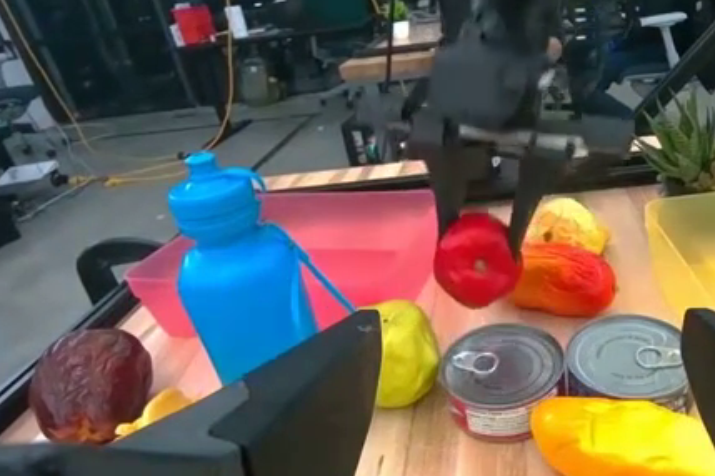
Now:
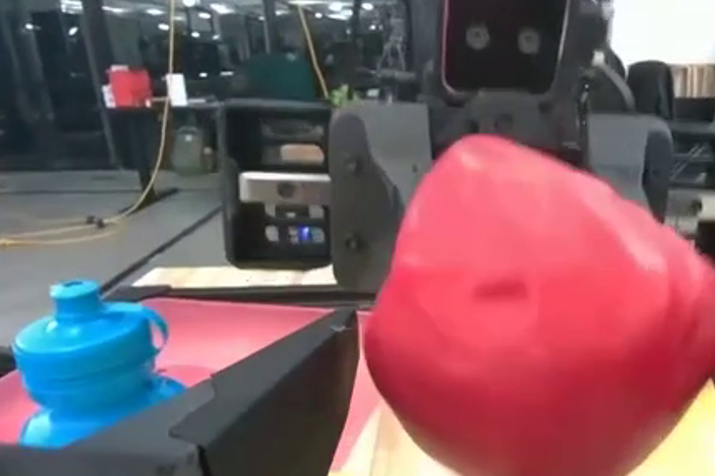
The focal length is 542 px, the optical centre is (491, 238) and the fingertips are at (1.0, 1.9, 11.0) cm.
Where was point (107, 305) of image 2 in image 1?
[222, 169]
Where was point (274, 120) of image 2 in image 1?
[329, 42]
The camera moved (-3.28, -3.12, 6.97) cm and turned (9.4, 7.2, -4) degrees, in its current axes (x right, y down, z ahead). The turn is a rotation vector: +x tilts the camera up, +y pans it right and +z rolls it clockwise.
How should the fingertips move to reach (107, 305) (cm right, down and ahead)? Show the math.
In image 1: (222, 169)
Lens distortion: small
With the camera's turn undone = (222, 169) rotated by (-9.4, -7.2, 4) degrees = (137, 234)
Parallax in y = 234 − 305 = -71 px
Pixels from centre = 234 − 238 = -4 px
Depth = (focal length × move down − pixels from centre × move ahead) ÷ parallax = (542 × (-3.12) − (-4) × 6.97) ÷ (-71) = (-1691.04 − (-27.88)) ÷ (-71) = -1663.16 ÷ (-71) = 23.4 cm
Right of the camera ≈ -16.8 cm
Down from the camera ≈ 3.0 cm
From the fingertips = (right, down, depth) − fingertips = (-16.8, 3.0, 23.4) − (1.0, 1.9, 11.0) = (-17.8, 1.1, 12.4) cm
Between the fingers? no
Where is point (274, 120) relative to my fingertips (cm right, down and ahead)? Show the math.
In image 1: (329, 42)
Lens distortion: small
With the camera's turn undone = (329, 42) rotated by (-9.4, -7.2, 4) degrees = (272, 119)
Parallax in x = 272 − 274 = -2 px, too small to triangulate
Estimated depth ≈ 18.7 cm
Right of the camera = (x − centre x) × depth ÷ focal length = (274 − 491) × 18.7 ÷ 542 = -7.5 cm
Down from the camera = (y − centre y) × depth ÷ focal length = (120 − 238) × 18.7 ÷ 542 = -4.1 cm
From the fingertips = (right, down, depth) − fingertips = (-7.5, -4.1, 18.7) − (1.0, 1.9, 11.0) = (-8.5, -6.0, 7.7) cm
Between the fingers? no
